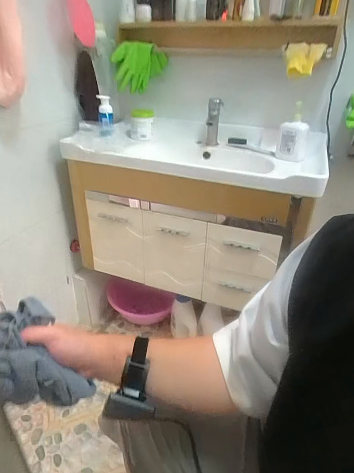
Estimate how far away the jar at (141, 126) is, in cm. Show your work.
Endpoints: (141, 108), (141, 140)
Actual span ≈ 12.1 cm
Span in pixels = 140 - 108 = 32 px
Focal length ≈ 320 px
Distance from the camera = focal length · actual span / span in pixels = 320 · 12.1 / 32 = 121.0 cm
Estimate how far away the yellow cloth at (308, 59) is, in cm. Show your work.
Endpoints: (283, 52), (326, 52)
Actual span ≈ 12.8 cm
Span in pixels = 326 - 283 = 43 px
Distance from the camera = focal length · actual span / span in pixels = 320 · 12.8 / 43 = 95.3 cm
